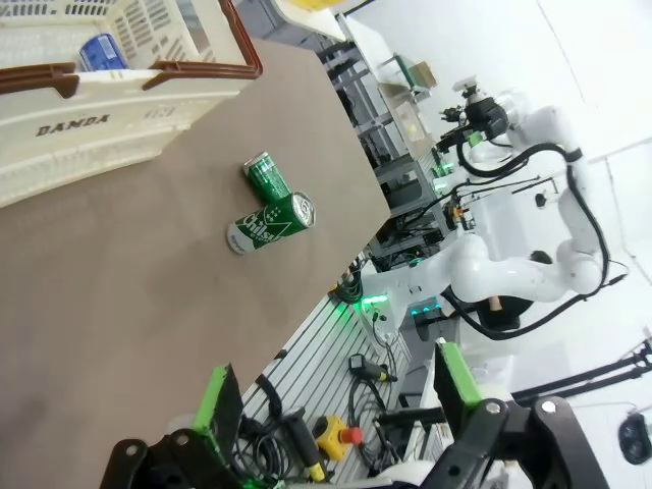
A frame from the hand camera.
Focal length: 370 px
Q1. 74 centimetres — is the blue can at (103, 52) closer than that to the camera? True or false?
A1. True.

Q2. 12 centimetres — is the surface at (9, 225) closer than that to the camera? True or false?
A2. False.

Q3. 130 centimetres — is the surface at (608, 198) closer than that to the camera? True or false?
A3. False.

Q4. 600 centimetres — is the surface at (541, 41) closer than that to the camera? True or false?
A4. True.

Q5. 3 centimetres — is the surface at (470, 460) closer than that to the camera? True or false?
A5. False.

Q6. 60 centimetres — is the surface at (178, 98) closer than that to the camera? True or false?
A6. True.

